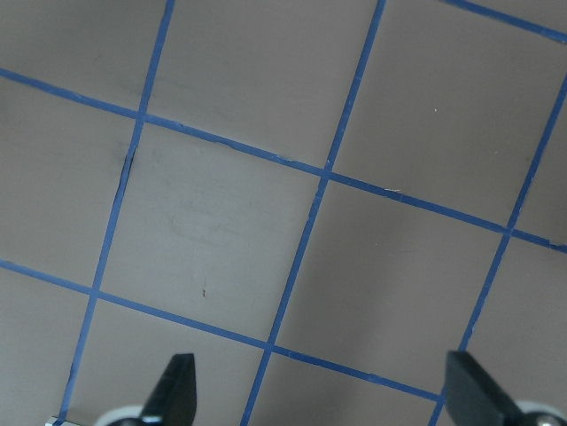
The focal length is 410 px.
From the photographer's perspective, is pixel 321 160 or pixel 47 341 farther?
pixel 47 341

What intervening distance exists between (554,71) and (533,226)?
189mm

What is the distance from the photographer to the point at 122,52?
1.640ft

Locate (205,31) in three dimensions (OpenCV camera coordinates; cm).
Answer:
(-9.9, -21.8, 49.4)

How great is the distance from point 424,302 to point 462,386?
1.375 feet

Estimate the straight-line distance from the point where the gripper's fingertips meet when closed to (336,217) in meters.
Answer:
0.36

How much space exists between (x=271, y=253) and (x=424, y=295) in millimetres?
204

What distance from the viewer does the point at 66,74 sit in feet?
1.66

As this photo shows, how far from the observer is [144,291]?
536 mm

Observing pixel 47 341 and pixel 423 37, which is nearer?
pixel 423 37

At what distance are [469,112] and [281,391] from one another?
431 millimetres

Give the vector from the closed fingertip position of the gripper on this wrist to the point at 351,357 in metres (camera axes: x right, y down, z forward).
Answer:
(0.072, 0.132, 0.379)

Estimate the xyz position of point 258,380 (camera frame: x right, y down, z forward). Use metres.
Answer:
(-0.039, 0.224, 0.547)

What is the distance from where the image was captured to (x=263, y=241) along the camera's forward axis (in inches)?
20.63

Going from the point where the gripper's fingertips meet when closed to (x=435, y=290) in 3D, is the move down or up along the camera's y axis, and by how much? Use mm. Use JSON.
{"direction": "down", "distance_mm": 42}

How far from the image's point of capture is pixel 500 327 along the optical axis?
1.738 ft

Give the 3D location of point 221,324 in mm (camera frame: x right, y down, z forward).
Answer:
(-86, 147, 539)

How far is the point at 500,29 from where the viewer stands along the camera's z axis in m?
0.48

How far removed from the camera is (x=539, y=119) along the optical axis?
497 mm

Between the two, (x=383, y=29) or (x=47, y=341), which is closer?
(x=383, y=29)

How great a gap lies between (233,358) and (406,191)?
312 mm

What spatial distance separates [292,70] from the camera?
49.8 centimetres

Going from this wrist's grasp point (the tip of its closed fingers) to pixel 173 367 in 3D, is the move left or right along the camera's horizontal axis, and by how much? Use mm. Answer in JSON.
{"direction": "left", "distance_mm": 49}

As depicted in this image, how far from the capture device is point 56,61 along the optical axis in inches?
19.79

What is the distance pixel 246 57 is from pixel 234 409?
0.46 m
